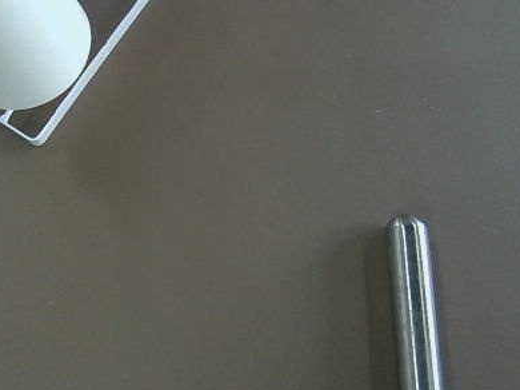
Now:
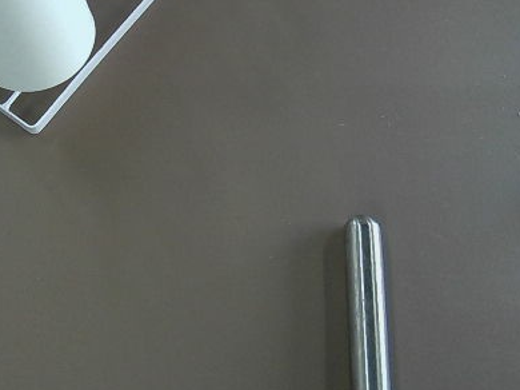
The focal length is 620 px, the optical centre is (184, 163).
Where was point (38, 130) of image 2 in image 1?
[41, 142]
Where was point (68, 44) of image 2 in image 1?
[59, 55]
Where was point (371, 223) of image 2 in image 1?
[416, 224]
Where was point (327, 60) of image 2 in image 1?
[358, 39]
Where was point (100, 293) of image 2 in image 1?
[120, 316]
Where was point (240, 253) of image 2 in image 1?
[271, 263]
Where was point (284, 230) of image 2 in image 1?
[318, 235]
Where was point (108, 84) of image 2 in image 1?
[115, 84]
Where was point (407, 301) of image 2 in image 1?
[460, 306]
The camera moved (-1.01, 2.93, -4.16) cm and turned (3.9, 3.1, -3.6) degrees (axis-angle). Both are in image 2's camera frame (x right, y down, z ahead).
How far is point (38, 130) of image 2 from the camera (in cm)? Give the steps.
In image 1: (41, 142)
Lens distortion: small
With the camera's turn undone = (41, 142) rotated by (-3.9, -3.1, 3.6) degrees = (6, 174)
Parallax in y = 174 - 130 = 44 px
Pixels from centre = 174 - 163 = 11 px
Depth = (focal length × move down - pixels from centre × move ahead) / parallax = (620 × 2.93 - 11 × (-4.16)) / 44 = (1816.6 - (-45.76)) / 44 = 1862.36 / 44 = 42.3 cm
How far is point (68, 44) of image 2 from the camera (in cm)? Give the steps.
In image 1: (59, 55)
Lens distortion: small
With the camera's turn undone = (59, 55) rotated by (-3.9, -3.1, 3.6) degrees = (31, 88)
Parallax in y = 88 - 44 = 44 px
Pixels from centre = 88 - 163 = -75 px
Depth = (focal length × move down - pixels from centre × move ahead) / parallax = (620 × 2.93 - (-75) × (-4.16)) / 44 = (1816.6 - 312) / 44 = 1504.6 / 44 = 34.2 cm
